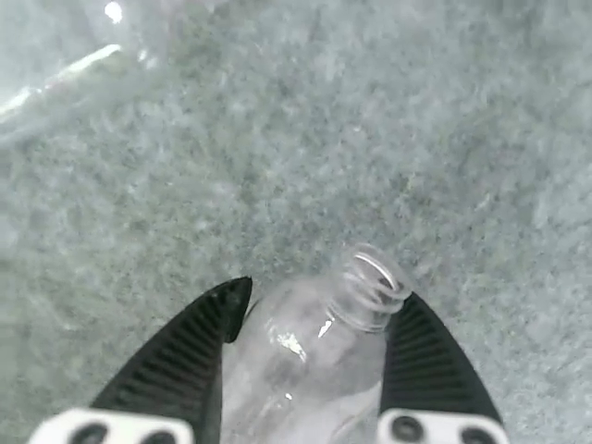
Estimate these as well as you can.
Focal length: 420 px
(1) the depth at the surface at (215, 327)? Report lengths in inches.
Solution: 4.1 inches
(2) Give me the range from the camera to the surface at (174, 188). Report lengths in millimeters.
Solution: 133 millimeters
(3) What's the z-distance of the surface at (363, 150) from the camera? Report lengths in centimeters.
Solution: 14.0 centimeters
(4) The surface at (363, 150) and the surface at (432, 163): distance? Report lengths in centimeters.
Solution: 2.6 centimeters
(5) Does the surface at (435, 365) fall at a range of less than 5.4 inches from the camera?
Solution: yes
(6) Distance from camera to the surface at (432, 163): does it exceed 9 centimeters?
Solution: yes
